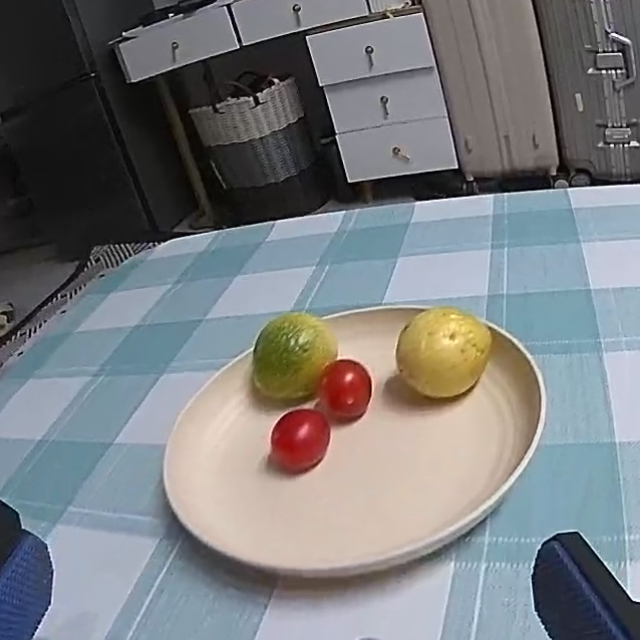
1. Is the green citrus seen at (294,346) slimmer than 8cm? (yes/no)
yes
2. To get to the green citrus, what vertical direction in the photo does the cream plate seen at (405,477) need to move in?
up
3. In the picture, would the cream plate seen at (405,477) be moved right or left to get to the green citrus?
left
